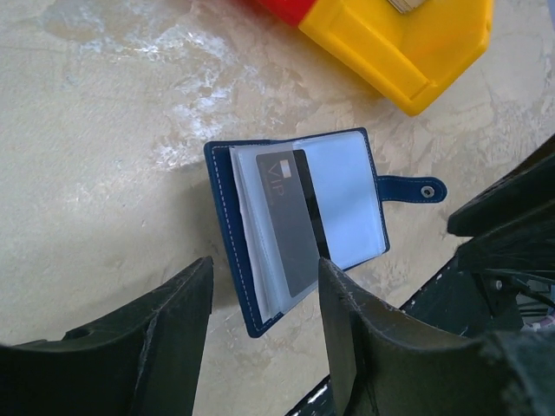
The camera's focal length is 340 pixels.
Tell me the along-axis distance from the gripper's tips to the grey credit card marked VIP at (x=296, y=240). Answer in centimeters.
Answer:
approximately 4.4 centimeters
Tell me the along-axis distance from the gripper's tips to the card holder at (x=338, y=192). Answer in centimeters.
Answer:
approximately 9.1 centimeters
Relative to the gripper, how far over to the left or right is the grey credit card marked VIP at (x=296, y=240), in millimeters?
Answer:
right 16 millimeters
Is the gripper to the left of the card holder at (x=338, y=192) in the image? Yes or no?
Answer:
yes
